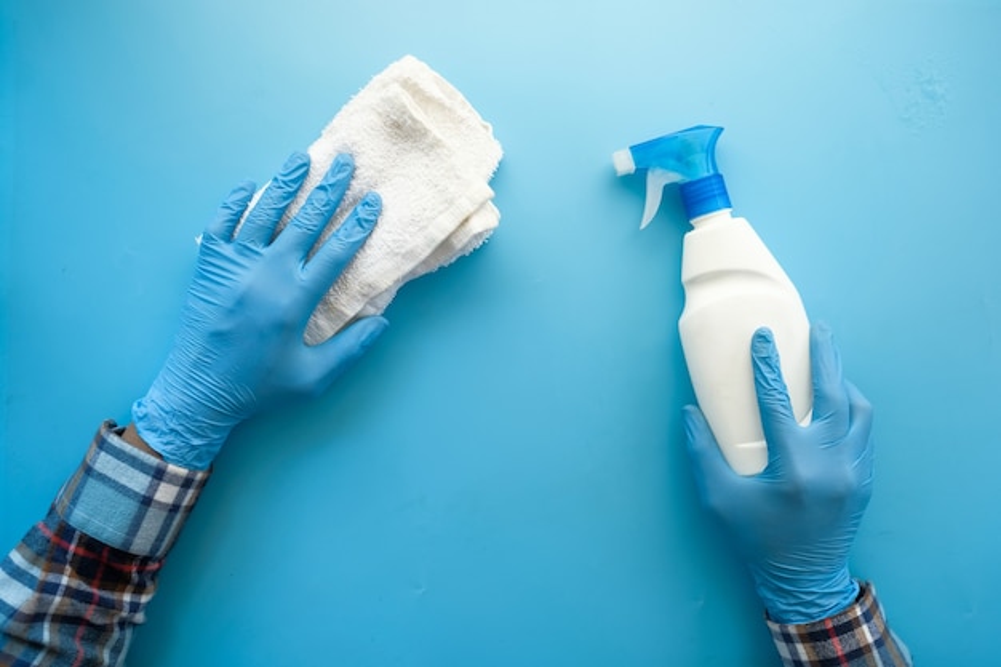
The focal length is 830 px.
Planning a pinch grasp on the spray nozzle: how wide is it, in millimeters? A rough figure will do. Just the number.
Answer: 85
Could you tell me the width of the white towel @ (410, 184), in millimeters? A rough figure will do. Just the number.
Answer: 140
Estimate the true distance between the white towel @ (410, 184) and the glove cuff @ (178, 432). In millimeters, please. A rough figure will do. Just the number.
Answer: 244
